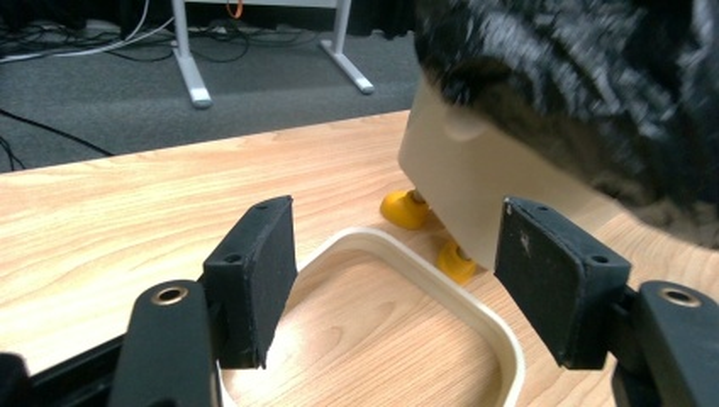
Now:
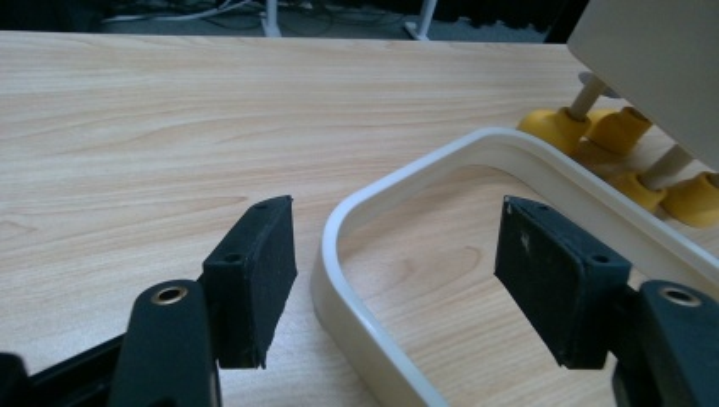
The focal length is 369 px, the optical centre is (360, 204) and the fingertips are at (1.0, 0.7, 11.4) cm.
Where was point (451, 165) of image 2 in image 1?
[323, 256]
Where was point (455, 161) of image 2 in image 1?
[325, 254]
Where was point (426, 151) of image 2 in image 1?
[306, 248]
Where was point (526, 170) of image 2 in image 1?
[380, 252]
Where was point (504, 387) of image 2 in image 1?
out of view
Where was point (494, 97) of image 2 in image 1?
[365, 177]
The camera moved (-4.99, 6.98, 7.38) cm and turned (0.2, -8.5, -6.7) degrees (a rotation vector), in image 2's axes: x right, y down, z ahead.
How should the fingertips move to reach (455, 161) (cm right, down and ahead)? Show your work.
Match in image 1: (325, 254)
Lens distortion: small
Corrected for the turn = (325, 254) rotated by (-0.2, 8.5, 6.7) degrees = (374, 254)
Disparity in y = 254 - 161 = 93 px
Pixels from centre = 254 - 204 = 50 px
Depth = (focal length * move down - pixels from centre * move ahead) / disparity = (369 * 6.98 - 50 * 7.38) / 93 = (2575.62 - 369) / 93 = 2206.62 / 93 = 23.7 cm
Right of the camera = (x - centre x) * depth / focal length = (455 - 360) * 23.7 / 369 = 6.1 cm
Down from the camera = (y - centre y) * depth / focal length = (161 - 204) * 23.7 / 369 = -2.8 cm
Offset = (right, down, depth) - fingertips = (6.1, -2.8, 23.7) - (1.0, 0.7, 11.4) = (5.1, -3.5, 12.3) cm
Between the fingers? no
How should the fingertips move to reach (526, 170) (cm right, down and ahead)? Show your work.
Match in image 1: (380, 252)
Lens distortion: small
Corrected for the turn = (380, 252) rotated by (-0.2, 8.5, 6.7) degrees = (430, 259)
Disparity in x = 430 - 526 = -96 px
Pixels from centre = 430 - 360 = 70 px
Depth = (focal length * move right - pixels from centre * move ahead) / disparity = (369 * (-4.99) - 70 * 7.38) / (-96) = (-1841.31 - 516.6) / (-96) = -2357.91 / (-96) = 24.6 cm
Right of the camera = (x - centre x) * depth / focal length = (526 - 360) * 24.6 / 369 = 11.1 cm
Down from the camera = (y - centre y) * depth / focal length = (170 - 204) * 24.6 / 369 = -2.3 cm
Offset = (right, down, depth) - fingertips = (11.1, -2.3, 24.6) - (1.0, 0.7, 11.4) = (10.1, -3.0, 13.2) cm
Between the fingers? no
